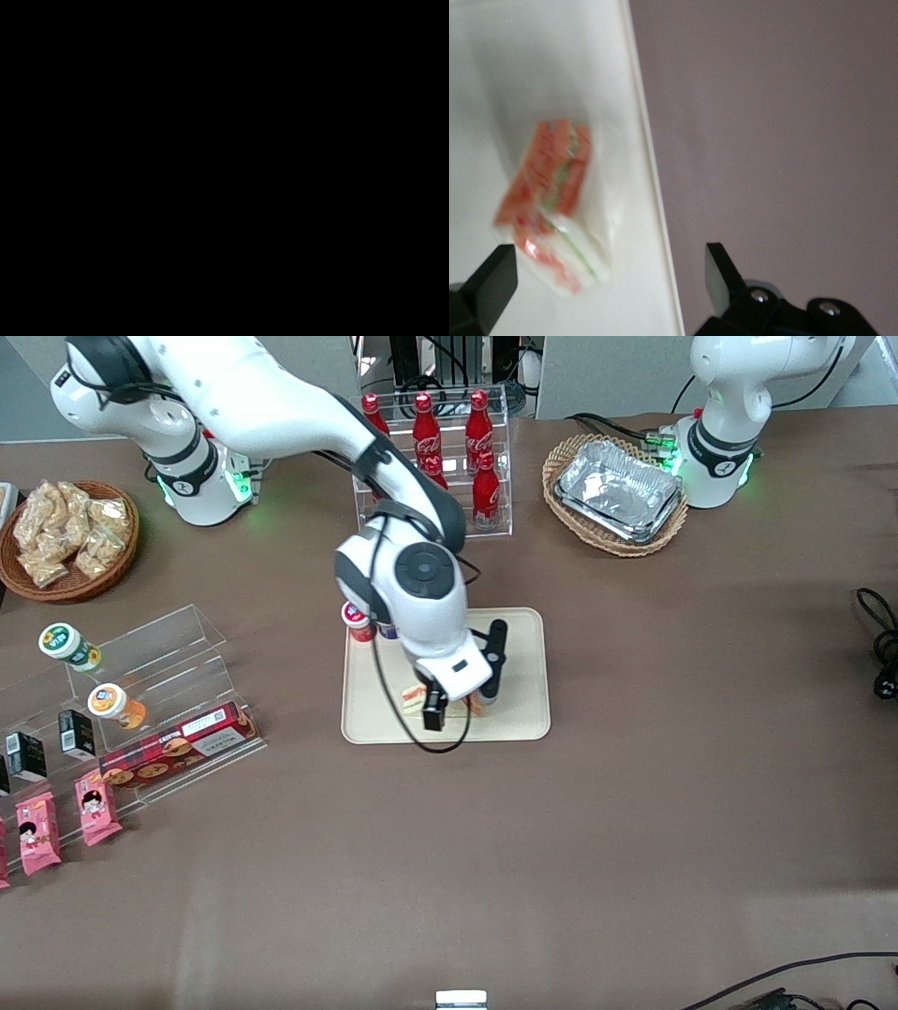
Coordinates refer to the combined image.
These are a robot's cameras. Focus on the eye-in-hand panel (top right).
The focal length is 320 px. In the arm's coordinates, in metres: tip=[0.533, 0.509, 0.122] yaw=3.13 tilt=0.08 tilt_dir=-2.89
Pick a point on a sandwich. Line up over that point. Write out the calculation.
Sandwich: at (558, 201)
Spot straight below the gripper: (612, 181)
Gap right in the image ≈ -0.033 m
Gap up in the image ≈ 0.011 m, ignoring height (the point only appears below the landing spot because of the viewpoint)
Image right, in the arm's axes = (cos(yaw), sin(yaw)) = (cos(3.13), sin(3.13)) = (-1.000, 0.012)
Image up, in the arm's axes = (-sin(yaw), cos(yaw)) = (-0.012, -1.000)
Move = gap right × image right + gap up × image up = -0.033 × (-1.000, 0.012) + 0.011 × (-0.012, -1.000) = (0.033, -0.011) m
Goal = tip + move = (0.533, 0.509) + (0.033, -0.011) = (0.566, 0.498) m
Length of the move = √(0.033² + (-0.011)²) = 0.035 m
Lined up before moving (within 0.02 m)? 0.035 ≥ 0.02, so no
